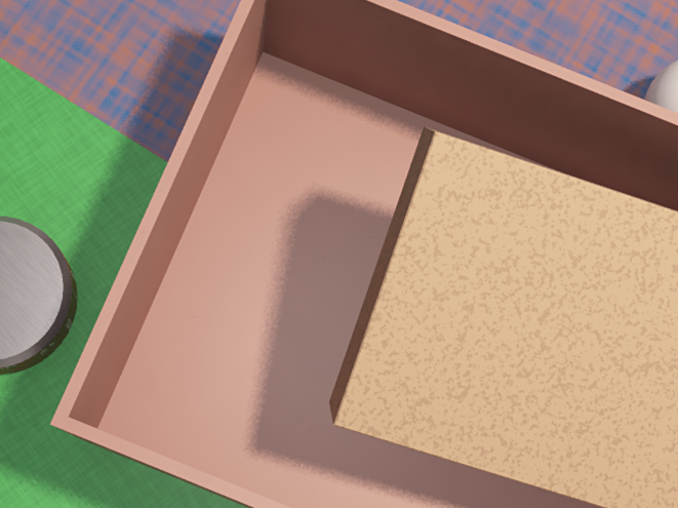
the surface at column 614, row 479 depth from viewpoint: 55.9 centimeters
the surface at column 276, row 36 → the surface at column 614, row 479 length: 31.0 centimeters
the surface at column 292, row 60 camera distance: 68.1 centimeters
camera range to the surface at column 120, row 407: 63.1 centimeters
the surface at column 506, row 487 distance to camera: 64.4 centimeters
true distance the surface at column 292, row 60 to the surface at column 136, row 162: 11.2 centimeters
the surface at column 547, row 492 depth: 64.6 centimeters
